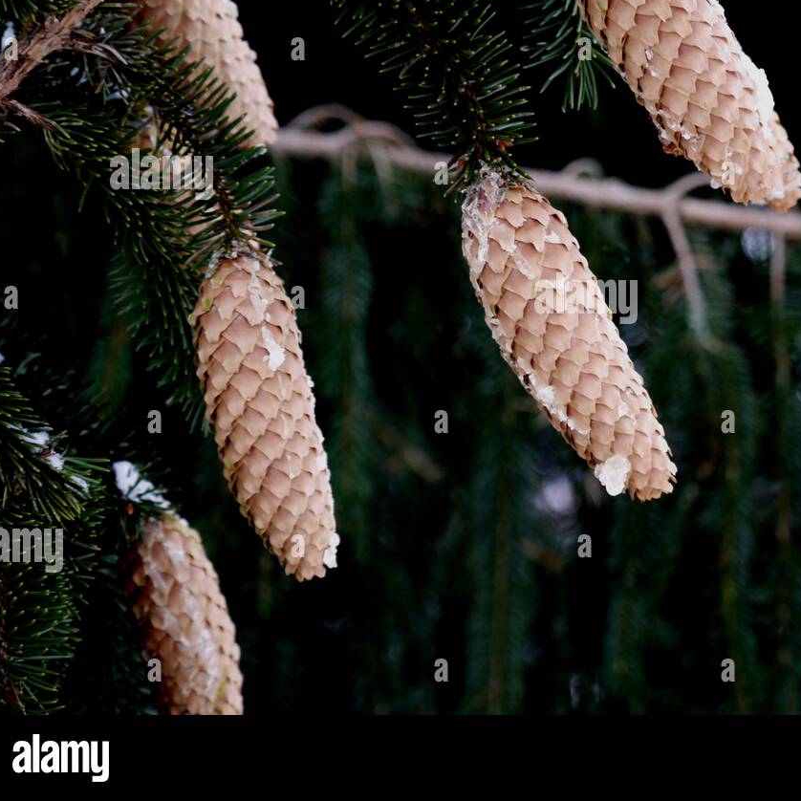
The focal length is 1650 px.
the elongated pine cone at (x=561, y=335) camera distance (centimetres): 55.1
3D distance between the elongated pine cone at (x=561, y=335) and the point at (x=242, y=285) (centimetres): 11.7
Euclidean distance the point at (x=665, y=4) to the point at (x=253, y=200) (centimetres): 17.0
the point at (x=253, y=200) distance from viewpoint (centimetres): 60.6
